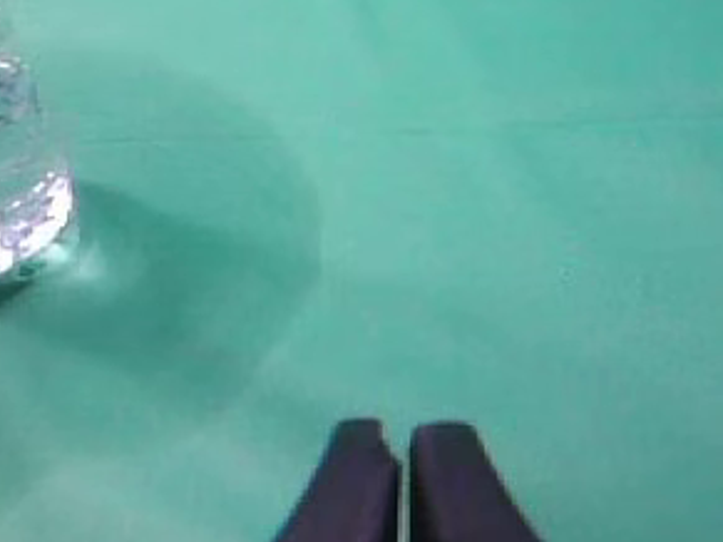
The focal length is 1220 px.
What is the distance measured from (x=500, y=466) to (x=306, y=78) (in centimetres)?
17.4

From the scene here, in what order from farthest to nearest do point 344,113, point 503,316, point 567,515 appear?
point 344,113 → point 503,316 → point 567,515

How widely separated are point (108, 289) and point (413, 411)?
98 mm

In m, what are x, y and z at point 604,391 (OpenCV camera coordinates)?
(0.060, 0.029, 0.302)

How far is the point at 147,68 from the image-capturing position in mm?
427

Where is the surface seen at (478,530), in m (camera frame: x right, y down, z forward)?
(0.009, 0.020, 0.095)

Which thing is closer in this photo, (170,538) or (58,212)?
(170,538)

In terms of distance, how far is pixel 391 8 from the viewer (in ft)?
1.449

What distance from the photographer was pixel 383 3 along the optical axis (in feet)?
1.460

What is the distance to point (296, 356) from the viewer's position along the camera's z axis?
1.053 ft

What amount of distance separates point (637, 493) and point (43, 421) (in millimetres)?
146

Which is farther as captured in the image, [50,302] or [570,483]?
[50,302]

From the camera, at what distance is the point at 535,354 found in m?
0.313

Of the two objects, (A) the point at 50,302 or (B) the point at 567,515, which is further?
(A) the point at 50,302

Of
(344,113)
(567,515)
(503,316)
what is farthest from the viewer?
(344,113)

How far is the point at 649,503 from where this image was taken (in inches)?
10.95

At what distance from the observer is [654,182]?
1.165ft

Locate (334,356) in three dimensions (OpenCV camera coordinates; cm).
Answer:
(-0.7, 2.2, 32.0)

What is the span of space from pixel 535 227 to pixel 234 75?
130 millimetres

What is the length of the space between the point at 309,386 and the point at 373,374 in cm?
1.7

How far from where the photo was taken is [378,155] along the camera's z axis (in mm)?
378

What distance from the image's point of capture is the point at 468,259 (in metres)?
0.340

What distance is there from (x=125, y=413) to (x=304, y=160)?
0.105 meters
